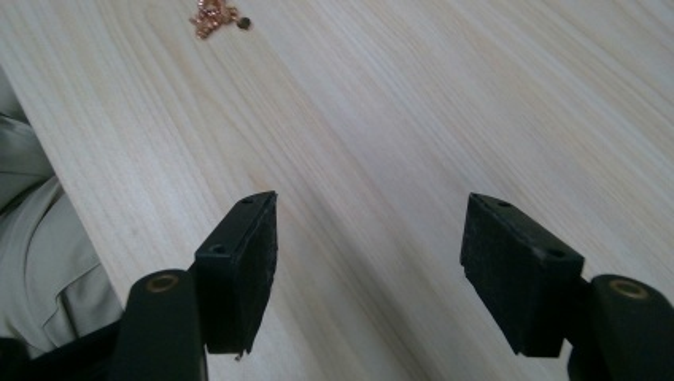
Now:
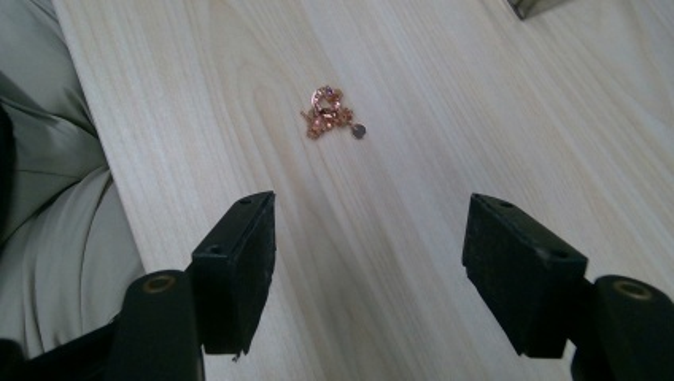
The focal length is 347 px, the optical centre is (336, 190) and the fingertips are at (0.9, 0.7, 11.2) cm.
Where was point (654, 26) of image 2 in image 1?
out of view
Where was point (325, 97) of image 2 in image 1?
[209, 2]
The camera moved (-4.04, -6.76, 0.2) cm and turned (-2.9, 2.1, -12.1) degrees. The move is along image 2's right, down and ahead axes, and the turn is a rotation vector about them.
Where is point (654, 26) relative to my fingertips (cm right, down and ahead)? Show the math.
In image 1: out of view, so can't triangulate
Depth by eye ≈ 17.0 cm
Right of the camera = (x - centre x) · depth / focal length = (654 - 336) · 17.0 / 347 = 15.6 cm
Down from the camera = (y - centre y) · depth / focal length = (26 - 190) · 17.0 / 347 = -8.0 cm
Offset = (right, down, depth) - fingertips = (15.6, -8.0, 17.0) - (0.9, 0.7, 11.2) = (14.7, -8.7, 5.8) cm
Would the fingertips close on that exact spot? no
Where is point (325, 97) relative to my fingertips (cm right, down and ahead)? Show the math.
In image 1: (209, 2)
Lens distortion: small
With the camera's turn undone = (209, 2) rotated by (2.9, -2.1, 12.1) degrees = (236, -49)
Disparity in y = -49 - 97 = -146 px
Pixels from centre = -49 - 190 = -239 px
Depth = (focal length · move down - pixels from centre · move ahead) / disparity = (347 · (-6.76) - (-239) · 0.2) / (-146) = (-2345.72 - (-47.8)) / (-146) = -2297.92 / (-146) = 15.7 cm
Right of the camera = (x - centre x) · depth / focal length = (325 - 336) · 15.7 / 347 = -0.5 cm
Down from the camera = (y - centre y) · depth / focal length = (97 - 190) · 15.7 / 347 = -4.2 cm
Offset = (right, down, depth) - fingertips = (-0.5, -4.2, 15.7) - (0.9, 0.7, 11.2) = (-1.4, -4.9, 4.5) cm
Would the fingertips close on that exact spot? no
